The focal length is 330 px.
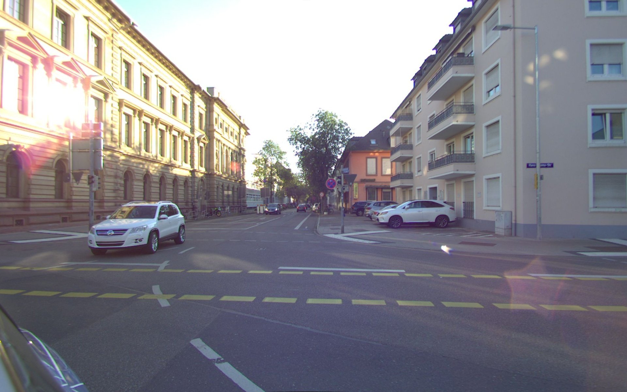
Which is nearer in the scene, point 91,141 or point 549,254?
point 549,254

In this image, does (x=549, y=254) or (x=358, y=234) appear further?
(x=358, y=234)

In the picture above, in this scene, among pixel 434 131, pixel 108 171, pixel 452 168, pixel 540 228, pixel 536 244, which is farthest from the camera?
pixel 108 171

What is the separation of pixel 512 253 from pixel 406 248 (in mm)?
3316

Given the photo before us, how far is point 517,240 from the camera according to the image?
1276 cm

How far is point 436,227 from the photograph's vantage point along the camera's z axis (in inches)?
753

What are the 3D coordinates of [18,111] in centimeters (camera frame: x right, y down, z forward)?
(-1617, -449, 1814)

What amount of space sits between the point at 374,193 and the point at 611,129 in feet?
113

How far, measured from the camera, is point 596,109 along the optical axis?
13.5 m

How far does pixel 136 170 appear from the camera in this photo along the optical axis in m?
29.6

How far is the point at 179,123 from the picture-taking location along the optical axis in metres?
38.8

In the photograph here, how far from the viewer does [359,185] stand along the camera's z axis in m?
43.5

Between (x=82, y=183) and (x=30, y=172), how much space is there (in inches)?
156

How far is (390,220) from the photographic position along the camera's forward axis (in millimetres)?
19359

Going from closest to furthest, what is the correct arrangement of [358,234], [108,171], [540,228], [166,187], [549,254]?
[549,254]
[540,228]
[358,234]
[108,171]
[166,187]

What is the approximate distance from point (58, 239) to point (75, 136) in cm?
895

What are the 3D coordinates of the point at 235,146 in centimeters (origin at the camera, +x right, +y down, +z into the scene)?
(-1331, -860, 5974)

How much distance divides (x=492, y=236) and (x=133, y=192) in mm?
27933

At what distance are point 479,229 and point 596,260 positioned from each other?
8.65 meters

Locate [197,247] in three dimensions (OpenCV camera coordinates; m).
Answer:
(-4.08, 1.85, 11.92)

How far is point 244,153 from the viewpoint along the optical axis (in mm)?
70135

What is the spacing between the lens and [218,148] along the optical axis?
49.4 meters

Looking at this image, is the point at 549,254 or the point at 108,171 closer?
the point at 549,254
